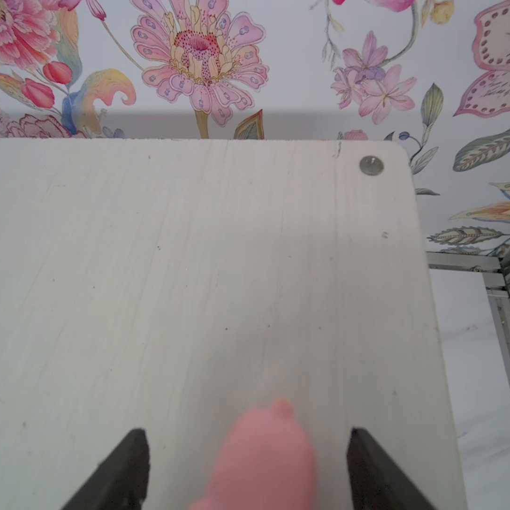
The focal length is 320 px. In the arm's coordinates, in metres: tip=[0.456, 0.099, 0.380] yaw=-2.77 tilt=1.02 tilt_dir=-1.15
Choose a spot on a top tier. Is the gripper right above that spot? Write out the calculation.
Top tier: pixel (51, 292)
Spot straight below the gripper: (246, 449)
Offset right in the image: about -0.093 m
Offset up in the image: about 0.063 m
Image right, in the arm's axes = (cos(yaw), sin(yaw)) = (cos(-2.77), sin(-2.77)) = (-0.932, -0.363)
Image up, in the arm's axes = (-sin(yaw), cos(yaw)) = (0.363, -0.932)
Move = offset right * image right + offset up * image up = -0.093 * (-0.932, -0.363) + 0.063 * (0.363, -0.932) = (0.110, -0.025) m
New position = tip + move = (0.456, 0.099) + (0.110, -0.025) = (0.566, 0.074) m
Distance to move = sqrt(0.110^2 + (-0.025)^2) = 0.113 m
Lined up (within 0.02 m)? 0.113 >= 0.02, so no
